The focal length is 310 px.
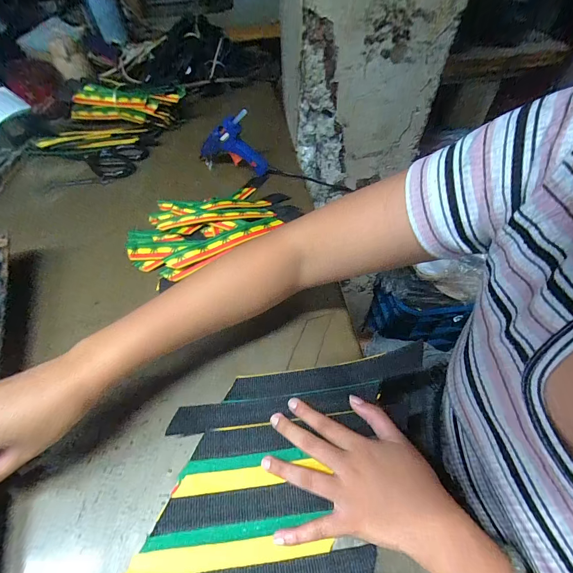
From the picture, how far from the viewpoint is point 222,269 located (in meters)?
0.292

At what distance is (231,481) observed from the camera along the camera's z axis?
0.941 feet

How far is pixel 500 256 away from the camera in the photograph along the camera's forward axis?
0.219m

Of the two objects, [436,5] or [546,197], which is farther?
[436,5]

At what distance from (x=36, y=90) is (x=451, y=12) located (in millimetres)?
885

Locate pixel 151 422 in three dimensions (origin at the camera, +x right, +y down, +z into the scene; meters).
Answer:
(-0.142, 0.142, 0.325)

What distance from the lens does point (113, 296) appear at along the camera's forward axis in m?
0.433

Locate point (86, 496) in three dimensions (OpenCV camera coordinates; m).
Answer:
(-0.185, 0.195, 0.287)

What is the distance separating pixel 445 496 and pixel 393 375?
11.2 centimetres

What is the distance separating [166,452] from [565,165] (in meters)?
0.382

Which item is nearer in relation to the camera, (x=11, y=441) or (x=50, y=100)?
(x=11, y=441)

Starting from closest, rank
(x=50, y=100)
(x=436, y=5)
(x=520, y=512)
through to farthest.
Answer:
(x=520, y=512), (x=436, y=5), (x=50, y=100)

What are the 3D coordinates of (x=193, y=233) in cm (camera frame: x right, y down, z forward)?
(-13.5, -7.7, 45.1)

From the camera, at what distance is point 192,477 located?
0.286 metres

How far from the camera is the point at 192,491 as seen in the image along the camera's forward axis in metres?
0.280

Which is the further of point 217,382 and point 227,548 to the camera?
point 217,382

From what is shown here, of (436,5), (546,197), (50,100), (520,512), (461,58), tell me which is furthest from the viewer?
(50,100)

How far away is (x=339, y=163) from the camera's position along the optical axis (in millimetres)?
556

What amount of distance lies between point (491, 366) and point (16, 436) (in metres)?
0.354

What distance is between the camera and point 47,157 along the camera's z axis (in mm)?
641

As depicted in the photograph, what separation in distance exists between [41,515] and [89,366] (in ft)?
0.526

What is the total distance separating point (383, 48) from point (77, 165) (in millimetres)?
592

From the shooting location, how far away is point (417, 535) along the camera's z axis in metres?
0.230
